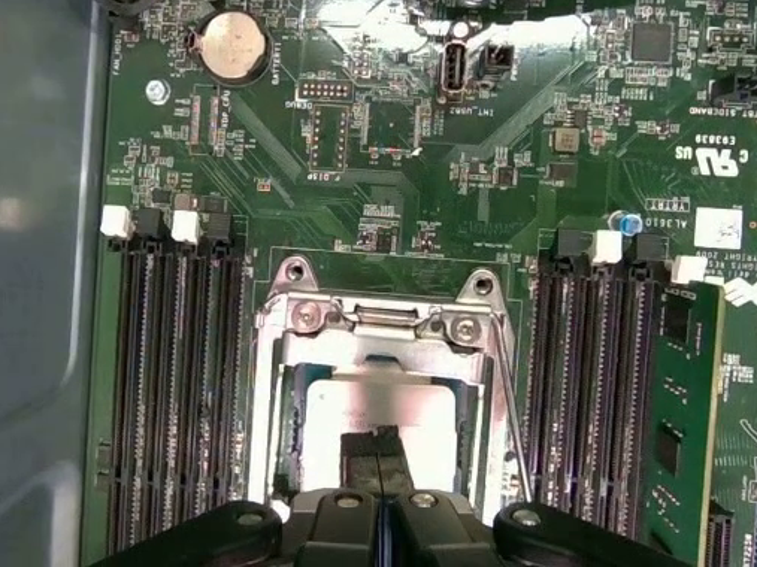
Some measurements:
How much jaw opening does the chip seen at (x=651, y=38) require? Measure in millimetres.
11 millimetres
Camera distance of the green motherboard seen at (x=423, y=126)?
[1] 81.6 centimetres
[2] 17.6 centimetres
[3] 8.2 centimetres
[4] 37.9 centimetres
2
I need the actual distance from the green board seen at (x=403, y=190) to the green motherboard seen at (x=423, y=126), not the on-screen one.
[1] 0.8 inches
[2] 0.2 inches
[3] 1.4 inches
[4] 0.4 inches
1
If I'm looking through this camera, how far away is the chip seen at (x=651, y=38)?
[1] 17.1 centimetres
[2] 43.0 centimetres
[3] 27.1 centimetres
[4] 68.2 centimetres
1
